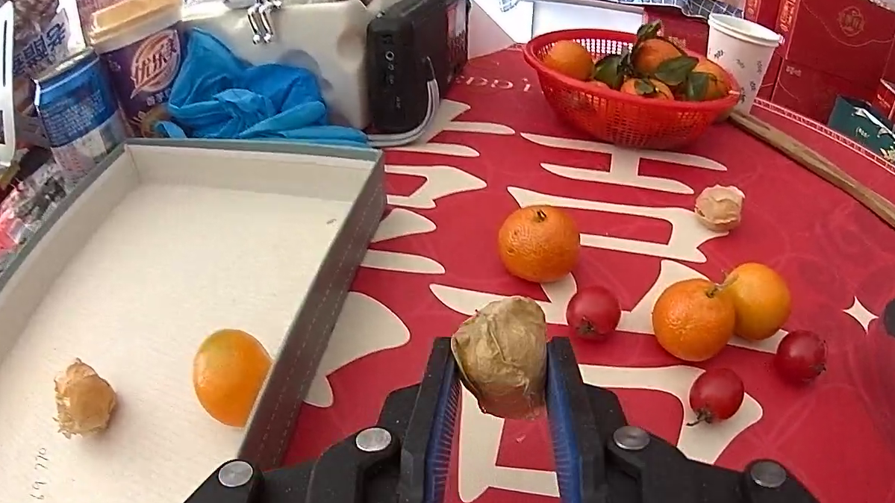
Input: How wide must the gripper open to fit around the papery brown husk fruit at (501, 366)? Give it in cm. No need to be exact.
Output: 2
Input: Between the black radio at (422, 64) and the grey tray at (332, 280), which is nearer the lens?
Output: grey tray
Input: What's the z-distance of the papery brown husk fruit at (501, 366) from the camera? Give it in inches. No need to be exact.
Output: 4
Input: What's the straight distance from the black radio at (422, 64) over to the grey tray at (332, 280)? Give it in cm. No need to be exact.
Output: 17
